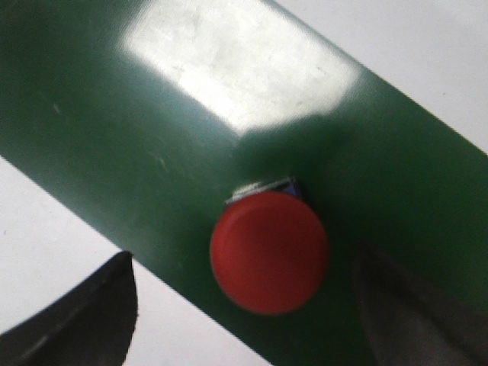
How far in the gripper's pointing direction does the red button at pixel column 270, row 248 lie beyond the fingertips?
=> 0.015m
